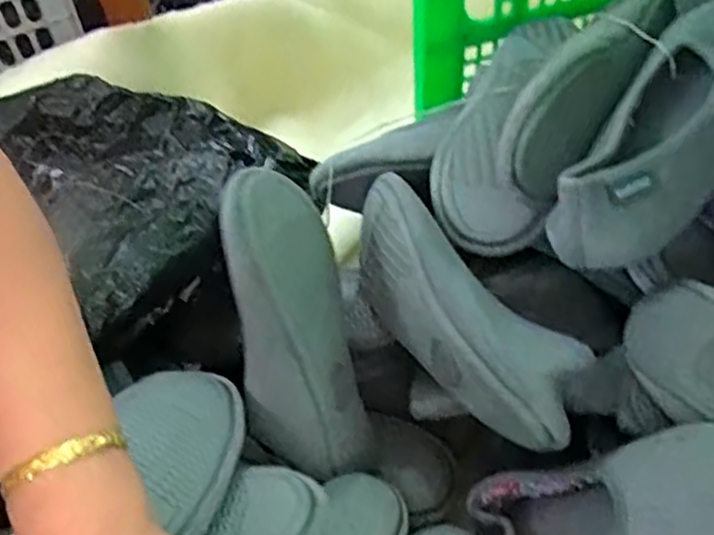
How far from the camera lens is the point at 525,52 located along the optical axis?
1.930ft

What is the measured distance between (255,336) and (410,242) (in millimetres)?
121

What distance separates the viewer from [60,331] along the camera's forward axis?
0.36m

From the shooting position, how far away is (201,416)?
45.9cm

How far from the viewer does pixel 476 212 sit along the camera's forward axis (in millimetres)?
498

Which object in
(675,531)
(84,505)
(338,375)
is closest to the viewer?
(84,505)

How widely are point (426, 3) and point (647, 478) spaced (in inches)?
15.53

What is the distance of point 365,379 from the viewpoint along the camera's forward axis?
0.57 m

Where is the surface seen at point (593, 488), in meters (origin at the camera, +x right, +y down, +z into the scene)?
(0.156, 0.146, 0.473)

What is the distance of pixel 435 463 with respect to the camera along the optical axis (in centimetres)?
57.1

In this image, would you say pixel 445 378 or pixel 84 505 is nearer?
pixel 84 505

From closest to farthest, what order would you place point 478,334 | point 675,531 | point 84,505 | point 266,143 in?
point 84,505, point 675,531, point 478,334, point 266,143

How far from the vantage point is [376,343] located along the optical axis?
55.3 centimetres

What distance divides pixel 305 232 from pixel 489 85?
0.626ft

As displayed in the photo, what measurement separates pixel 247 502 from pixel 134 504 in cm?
8.9

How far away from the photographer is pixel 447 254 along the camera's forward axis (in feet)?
1.58

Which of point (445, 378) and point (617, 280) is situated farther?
point (617, 280)

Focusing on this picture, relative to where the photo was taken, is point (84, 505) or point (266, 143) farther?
point (266, 143)

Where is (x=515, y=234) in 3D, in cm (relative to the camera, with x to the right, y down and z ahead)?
(10.8, -2.2, 48.9)

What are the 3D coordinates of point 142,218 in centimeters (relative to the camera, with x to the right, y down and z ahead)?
(-15.9, -3.6, 53.0)

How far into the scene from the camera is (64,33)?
3.040 ft

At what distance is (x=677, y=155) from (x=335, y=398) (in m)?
0.27
